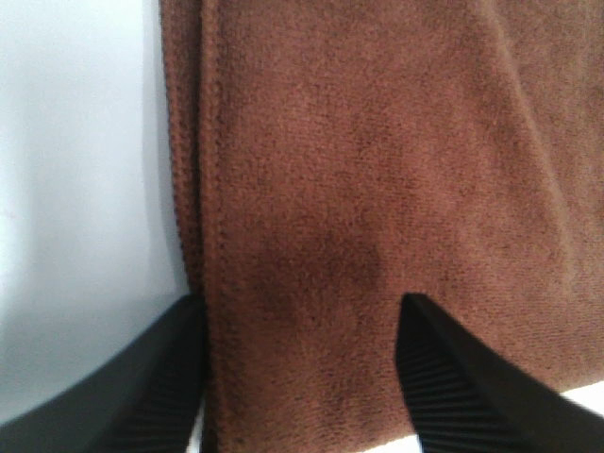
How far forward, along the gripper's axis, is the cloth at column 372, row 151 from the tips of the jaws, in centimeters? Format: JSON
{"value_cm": 4.3}
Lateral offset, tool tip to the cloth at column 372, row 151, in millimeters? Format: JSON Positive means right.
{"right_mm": 24}
